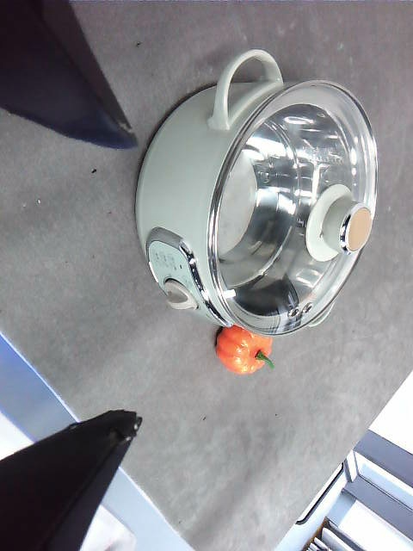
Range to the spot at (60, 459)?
105 millimetres
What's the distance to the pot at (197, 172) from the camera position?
320 millimetres
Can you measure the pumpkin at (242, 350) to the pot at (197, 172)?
276 millimetres
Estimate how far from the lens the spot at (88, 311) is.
413 millimetres
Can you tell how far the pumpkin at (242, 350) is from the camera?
521 millimetres
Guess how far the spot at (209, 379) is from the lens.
568 millimetres
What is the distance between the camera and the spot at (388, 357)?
986 millimetres
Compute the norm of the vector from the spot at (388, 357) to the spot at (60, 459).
1022 millimetres
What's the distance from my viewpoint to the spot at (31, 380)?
394 millimetres
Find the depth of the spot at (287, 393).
718 millimetres
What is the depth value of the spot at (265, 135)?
444 millimetres
